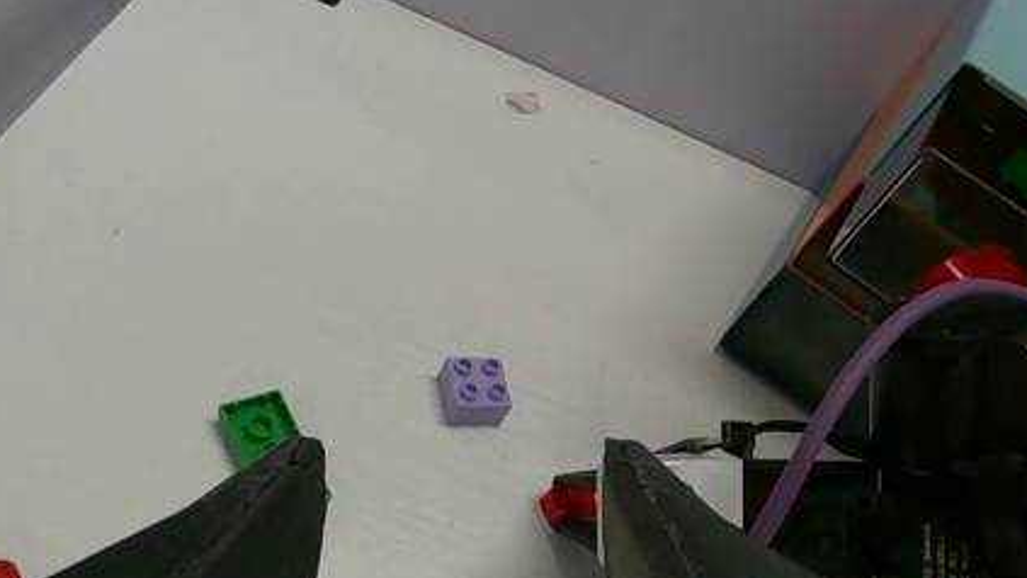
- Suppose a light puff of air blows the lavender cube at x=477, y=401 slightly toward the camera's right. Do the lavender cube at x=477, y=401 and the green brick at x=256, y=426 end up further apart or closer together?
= further apart
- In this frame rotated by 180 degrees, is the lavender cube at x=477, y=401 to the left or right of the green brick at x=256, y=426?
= left
